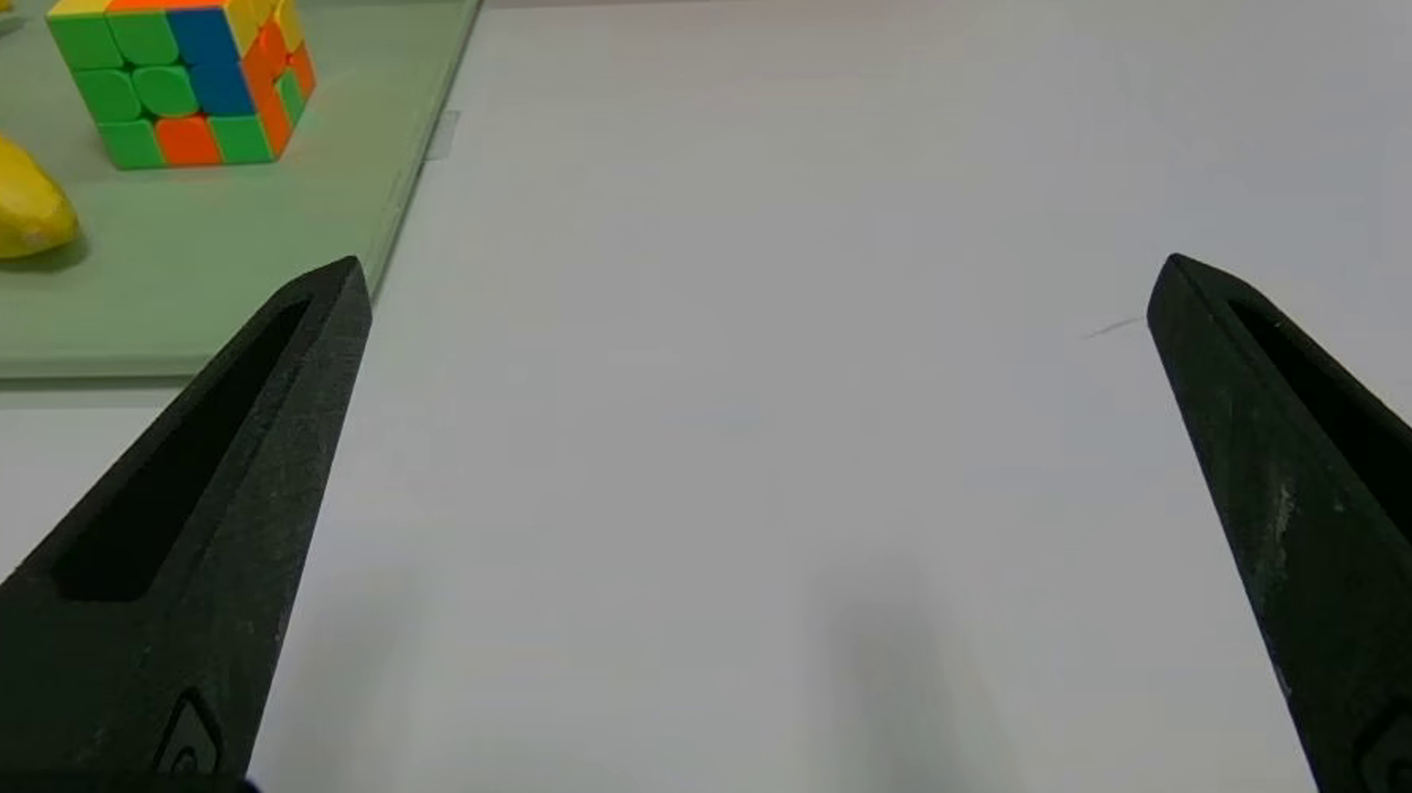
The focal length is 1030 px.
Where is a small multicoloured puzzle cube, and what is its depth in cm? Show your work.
Pixel: (171, 24)
Endpoints: (66, 59), (306, 45)
Size in pixels = √((306 − 66)² + (59 − 45)²) = 240 px
True size ≈ 7.4 cm
Distance = focal length × true size ÷ size in pixels = 1030 × 7.4 ÷ 240 = 31.8 cm
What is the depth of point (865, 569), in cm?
21.4
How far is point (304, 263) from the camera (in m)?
0.297
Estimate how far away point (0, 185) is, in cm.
28.5
